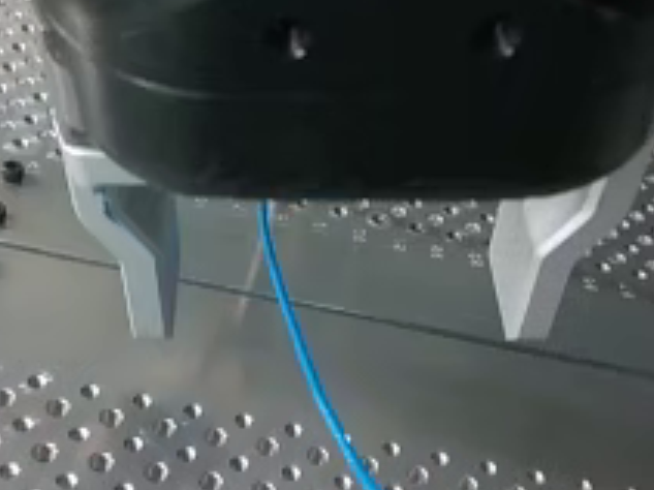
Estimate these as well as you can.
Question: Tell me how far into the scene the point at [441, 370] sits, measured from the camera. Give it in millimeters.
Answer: 419 millimeters

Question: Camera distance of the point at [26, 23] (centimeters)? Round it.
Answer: 52 centimeters

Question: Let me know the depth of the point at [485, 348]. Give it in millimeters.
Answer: 436 millimeters

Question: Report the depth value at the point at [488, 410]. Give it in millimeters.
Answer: 408 millimeters

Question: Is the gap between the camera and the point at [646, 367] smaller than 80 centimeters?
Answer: yes

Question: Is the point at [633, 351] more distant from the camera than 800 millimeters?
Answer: no

